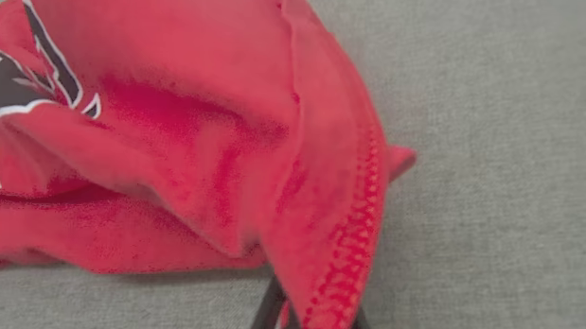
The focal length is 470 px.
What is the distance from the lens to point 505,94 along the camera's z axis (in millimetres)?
163

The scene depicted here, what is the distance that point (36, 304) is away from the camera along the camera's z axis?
175 mm

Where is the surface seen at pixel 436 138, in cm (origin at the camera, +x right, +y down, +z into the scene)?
(4.9, -0.9, 16.0)

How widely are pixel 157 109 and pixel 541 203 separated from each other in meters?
0.122

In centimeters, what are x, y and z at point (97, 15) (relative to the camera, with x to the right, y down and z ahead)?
(-6.1, -4.6, 15.6)

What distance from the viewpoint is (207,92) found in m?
0.142

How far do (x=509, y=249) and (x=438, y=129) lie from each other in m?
0.050

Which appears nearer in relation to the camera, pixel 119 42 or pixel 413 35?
pixel 119 42

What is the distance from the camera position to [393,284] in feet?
0.442

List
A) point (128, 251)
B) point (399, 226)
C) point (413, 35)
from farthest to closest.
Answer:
point (413, 35) > point (128, 251) > point (399, 226)

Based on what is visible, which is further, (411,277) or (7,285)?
(7,285)

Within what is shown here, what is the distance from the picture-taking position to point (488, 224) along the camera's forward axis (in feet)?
0.450

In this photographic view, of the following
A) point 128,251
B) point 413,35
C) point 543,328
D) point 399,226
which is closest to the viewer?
point 543,328

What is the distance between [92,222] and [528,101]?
161mm

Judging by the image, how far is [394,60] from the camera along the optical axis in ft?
0.621

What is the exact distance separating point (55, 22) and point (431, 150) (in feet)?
0.437

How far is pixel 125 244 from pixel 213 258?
3.7 cm

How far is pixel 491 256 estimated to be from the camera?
13.1cm

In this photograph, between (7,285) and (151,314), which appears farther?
(7,285)

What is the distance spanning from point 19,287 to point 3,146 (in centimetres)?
6.1

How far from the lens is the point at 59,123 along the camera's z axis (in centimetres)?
15.8

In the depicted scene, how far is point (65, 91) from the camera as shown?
0.180 metres

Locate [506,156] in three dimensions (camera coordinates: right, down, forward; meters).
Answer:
(0.068, -0.002, 0.149)
